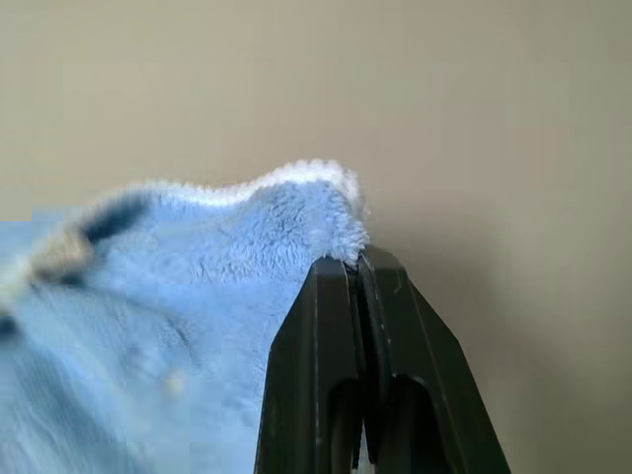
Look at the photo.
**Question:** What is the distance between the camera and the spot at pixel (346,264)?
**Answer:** 8.5 cm

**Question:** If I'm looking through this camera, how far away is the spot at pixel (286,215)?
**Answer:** 10.1 cm

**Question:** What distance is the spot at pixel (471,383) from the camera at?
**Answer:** 6.1 cm

